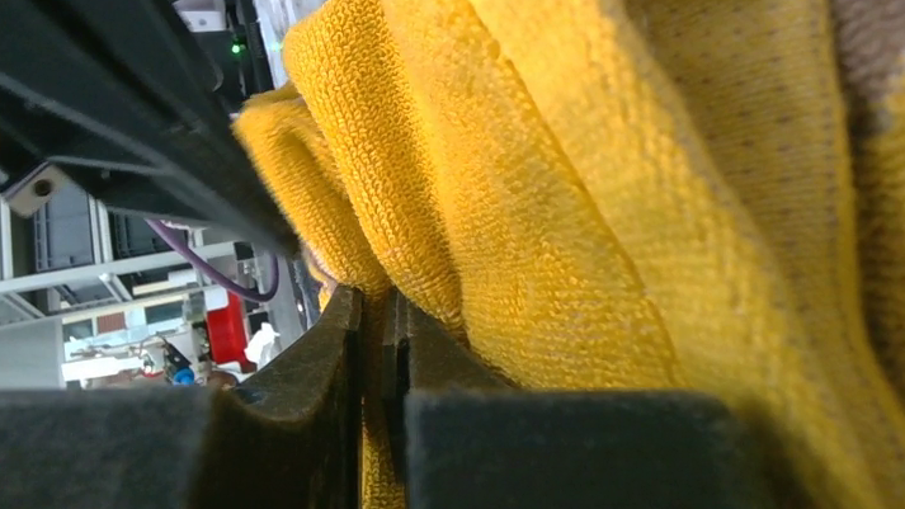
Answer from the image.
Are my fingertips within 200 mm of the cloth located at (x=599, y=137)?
yep
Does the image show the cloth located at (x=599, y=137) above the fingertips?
yep
